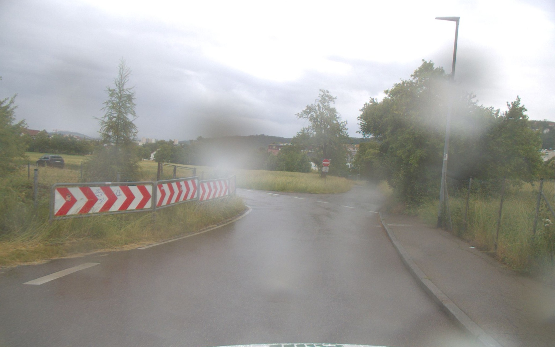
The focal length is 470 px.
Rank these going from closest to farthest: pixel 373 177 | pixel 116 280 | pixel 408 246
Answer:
pixel 116 280 < pixel 408 246 < pixel 373 177

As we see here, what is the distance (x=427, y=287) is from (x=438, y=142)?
489 inches

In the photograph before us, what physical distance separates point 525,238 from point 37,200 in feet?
29.9

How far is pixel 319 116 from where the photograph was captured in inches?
2226

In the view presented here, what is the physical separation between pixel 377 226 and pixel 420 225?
55.0 inches

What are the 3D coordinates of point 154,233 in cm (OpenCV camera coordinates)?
(-291, 137, 1067)

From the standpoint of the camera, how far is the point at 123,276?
22.1 ft

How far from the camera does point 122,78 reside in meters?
22.8

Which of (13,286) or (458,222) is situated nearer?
(13,286)

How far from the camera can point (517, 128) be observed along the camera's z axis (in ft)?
61.9

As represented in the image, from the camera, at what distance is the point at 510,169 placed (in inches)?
842

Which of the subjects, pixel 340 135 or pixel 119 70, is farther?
pixel 340 135

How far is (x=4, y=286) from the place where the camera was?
28.3 feet

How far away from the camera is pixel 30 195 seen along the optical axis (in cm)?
1034

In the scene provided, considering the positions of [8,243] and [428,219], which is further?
[428,219]

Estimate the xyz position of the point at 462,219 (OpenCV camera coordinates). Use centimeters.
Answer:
(474, 122, 1226)

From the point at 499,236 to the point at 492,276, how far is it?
216 centimetres

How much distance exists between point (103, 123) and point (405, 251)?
58.7 feet

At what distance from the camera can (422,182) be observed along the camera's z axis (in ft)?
67.0

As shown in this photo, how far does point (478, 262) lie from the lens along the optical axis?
8.27 metres

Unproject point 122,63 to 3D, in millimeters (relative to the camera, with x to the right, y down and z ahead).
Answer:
(-7808, -4993, 22831)

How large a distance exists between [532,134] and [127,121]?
60.0 ft

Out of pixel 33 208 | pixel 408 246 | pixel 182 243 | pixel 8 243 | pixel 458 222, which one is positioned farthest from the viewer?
pixel 458 222
